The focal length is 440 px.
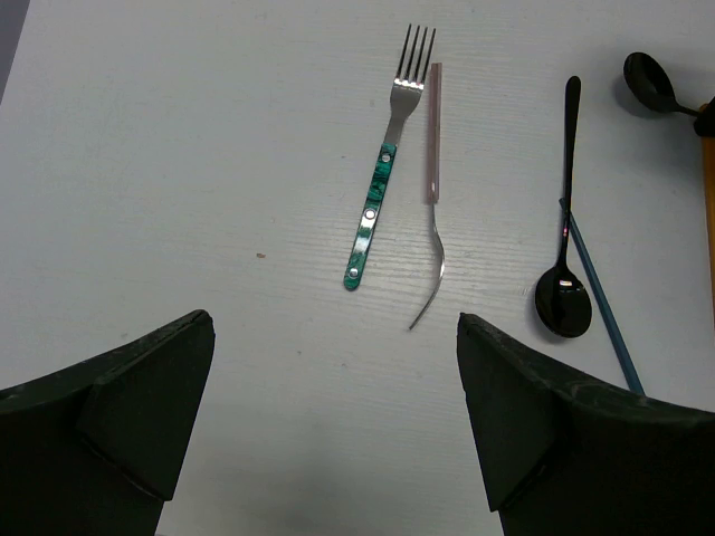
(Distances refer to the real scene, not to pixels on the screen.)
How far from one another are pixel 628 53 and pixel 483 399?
0.367 meters

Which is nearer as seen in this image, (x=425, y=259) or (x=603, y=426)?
(x=603, y=426)

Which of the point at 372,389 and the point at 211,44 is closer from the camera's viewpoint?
the point at 372,389

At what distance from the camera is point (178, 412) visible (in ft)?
0.393

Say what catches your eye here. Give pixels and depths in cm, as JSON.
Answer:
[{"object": "pale-handled utensil", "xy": [432, 156], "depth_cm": 34.1}, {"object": "teal-handled fork", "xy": [378, 201], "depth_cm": 33.0}, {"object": "blue stick", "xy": [603, 307], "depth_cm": 31.3}]

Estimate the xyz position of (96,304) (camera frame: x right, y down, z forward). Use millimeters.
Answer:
(-196, 25, 339)

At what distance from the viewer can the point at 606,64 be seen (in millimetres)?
350

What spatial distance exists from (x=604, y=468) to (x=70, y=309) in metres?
0.376

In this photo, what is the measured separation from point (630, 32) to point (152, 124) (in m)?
0.400

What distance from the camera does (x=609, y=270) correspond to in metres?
0.320

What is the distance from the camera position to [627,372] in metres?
0.305

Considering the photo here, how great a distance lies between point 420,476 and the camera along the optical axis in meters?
0.302

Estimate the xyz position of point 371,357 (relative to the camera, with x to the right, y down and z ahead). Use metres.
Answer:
(0.016, 0.062, 0.319)

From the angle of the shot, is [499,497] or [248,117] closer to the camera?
[499,497]

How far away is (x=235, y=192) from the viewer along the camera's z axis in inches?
13.71

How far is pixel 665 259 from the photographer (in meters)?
0.319

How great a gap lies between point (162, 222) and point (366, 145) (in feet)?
0.570

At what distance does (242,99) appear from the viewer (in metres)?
0.363
